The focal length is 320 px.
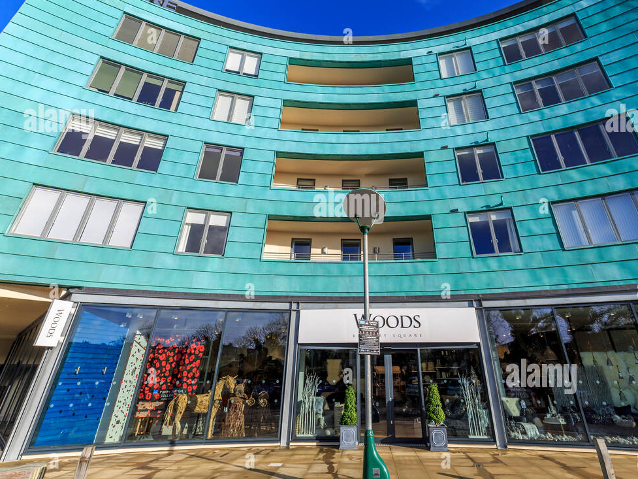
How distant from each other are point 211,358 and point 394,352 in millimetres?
7358

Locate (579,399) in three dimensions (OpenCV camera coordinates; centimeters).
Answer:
(953, 584, 1076)

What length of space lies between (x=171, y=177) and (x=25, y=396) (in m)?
9.69

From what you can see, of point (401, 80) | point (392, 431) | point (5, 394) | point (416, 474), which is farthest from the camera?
point (401, 80)

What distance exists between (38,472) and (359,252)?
13101 mm

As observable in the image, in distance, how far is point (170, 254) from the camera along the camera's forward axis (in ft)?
47.1

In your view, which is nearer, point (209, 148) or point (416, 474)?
point (416, 474)

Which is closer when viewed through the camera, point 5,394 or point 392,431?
point 392,431

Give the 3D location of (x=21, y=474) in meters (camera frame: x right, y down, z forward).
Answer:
(-6.43, 5.15, 7.68)

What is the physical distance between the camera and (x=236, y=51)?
19784mm

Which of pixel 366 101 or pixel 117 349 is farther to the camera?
pixel 366 101

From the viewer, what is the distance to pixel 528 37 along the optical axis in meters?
17.2

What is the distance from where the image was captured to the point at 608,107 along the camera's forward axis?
1383 centimetres

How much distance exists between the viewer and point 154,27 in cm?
1885

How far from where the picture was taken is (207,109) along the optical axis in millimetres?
17586

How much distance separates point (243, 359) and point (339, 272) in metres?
5.34

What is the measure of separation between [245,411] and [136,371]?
428 cm

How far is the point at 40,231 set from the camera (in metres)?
13.6

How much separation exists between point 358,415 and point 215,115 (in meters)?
16.2

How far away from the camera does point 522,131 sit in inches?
595

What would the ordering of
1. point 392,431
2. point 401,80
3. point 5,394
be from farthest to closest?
point 401,80, point 5,394, point 392,431

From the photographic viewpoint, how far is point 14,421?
39.5 ft

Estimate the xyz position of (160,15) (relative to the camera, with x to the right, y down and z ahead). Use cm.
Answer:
(-891, -1278, 1908)
